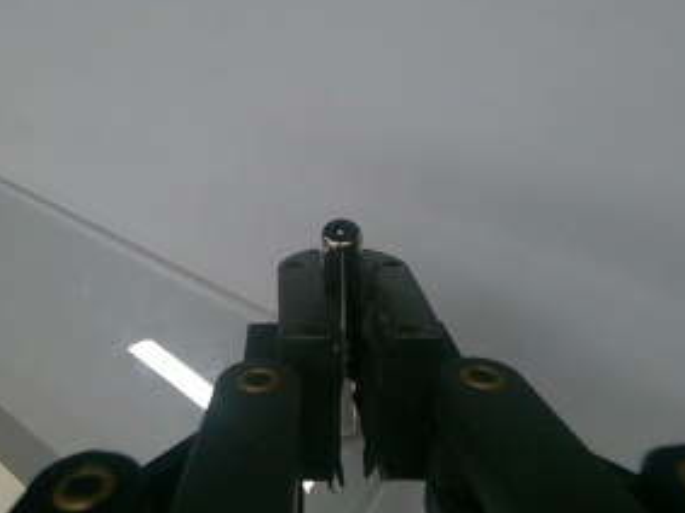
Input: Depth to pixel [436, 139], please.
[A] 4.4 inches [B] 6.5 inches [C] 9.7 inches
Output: [B]
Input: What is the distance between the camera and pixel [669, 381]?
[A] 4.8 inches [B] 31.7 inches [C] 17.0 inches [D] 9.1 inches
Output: [A]
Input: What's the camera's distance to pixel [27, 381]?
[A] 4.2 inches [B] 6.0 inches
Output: [B]
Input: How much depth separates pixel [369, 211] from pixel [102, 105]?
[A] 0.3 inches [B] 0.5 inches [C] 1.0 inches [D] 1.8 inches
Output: [D]
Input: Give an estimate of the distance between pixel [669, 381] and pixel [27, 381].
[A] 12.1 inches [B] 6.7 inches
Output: [B]
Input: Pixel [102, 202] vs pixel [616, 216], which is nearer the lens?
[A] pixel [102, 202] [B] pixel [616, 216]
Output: [B]
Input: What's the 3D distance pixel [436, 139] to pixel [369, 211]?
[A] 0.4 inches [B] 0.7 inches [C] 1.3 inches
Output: [C]
